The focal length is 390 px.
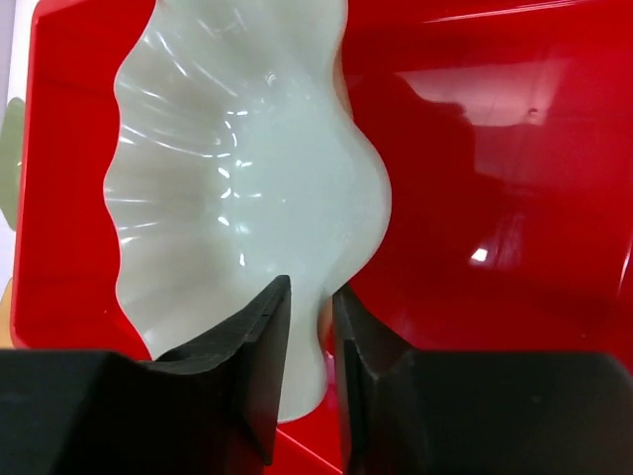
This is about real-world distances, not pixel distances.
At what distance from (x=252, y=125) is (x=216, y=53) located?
4.4cm

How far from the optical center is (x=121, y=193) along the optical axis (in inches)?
9.65

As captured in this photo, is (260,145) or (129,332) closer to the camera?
(260,145)

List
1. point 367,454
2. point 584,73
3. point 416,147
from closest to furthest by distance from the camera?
point 367,454 → point 584,73 → point 416,147

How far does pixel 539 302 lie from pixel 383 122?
0.379 ft

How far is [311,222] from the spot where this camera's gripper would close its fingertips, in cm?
7.7

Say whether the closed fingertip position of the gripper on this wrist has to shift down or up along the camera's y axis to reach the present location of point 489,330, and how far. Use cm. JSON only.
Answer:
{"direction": "down", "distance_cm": 2.4}

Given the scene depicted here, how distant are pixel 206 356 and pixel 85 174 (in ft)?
1.14

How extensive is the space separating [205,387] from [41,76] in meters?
0.36

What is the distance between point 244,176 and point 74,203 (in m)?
0.20

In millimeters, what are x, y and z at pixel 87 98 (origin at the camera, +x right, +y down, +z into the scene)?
(-210, -121, 340)

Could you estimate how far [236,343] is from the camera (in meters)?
0.09

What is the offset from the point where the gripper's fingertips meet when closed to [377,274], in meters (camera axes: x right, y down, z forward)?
(0.034, 0.002, 0.059)

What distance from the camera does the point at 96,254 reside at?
36.9 cm

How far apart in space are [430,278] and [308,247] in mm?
70

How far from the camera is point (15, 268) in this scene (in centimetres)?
33.6

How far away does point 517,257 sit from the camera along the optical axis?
16.8cm

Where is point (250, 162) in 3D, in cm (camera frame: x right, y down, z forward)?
(-4.7, -4.5, 24.5)

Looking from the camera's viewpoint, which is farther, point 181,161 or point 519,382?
point 181,161

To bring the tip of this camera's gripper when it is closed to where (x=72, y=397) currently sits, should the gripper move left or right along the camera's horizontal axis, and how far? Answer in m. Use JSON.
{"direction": "left", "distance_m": 0.018}

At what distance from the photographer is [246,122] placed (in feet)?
0.79

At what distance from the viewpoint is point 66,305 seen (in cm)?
35.9

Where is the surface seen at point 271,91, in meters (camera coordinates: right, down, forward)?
(-0.031, -0.082, 0.221)

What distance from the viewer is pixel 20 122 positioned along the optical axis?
48.5 cm

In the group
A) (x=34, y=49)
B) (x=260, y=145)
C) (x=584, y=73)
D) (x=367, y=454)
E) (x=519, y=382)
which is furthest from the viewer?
(x=34, y=49)

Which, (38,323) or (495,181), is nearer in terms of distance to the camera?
(495,181)

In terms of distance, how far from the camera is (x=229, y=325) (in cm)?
9.4
